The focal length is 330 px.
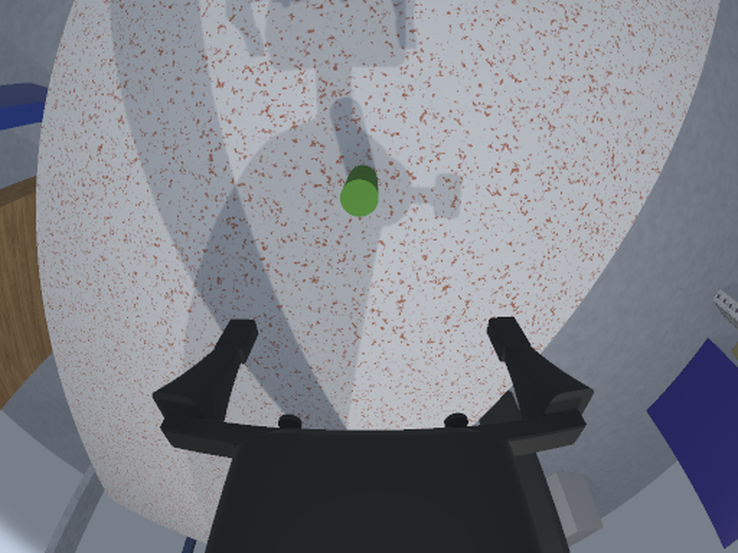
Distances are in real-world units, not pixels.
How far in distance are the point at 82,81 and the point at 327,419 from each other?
0.449 m

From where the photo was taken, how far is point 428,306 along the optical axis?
287 mm

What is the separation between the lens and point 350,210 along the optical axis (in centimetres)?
18.5

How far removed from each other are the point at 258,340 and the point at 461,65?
29.8 centimetres

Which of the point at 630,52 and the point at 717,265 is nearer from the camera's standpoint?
the point at 630,52

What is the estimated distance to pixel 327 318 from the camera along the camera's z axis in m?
0.295

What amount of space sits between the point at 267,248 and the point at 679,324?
2171 mm

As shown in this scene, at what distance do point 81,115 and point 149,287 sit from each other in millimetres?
190

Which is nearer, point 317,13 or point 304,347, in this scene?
point 317,13

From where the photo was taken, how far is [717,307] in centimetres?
125.2

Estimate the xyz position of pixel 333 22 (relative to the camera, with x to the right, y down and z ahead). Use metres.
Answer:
(-0.025, -0.180, 0.185)

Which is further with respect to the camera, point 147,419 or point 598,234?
point 147,419

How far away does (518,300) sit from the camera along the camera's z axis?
11.18 inches

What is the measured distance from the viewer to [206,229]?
0.257 m

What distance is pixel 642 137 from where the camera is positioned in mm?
208

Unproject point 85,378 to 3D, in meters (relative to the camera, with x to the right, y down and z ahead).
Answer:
(-0.437, 0.157, 0.360)

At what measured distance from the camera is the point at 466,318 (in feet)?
0.962

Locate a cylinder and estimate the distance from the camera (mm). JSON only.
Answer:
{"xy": [361, 192], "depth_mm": 180}
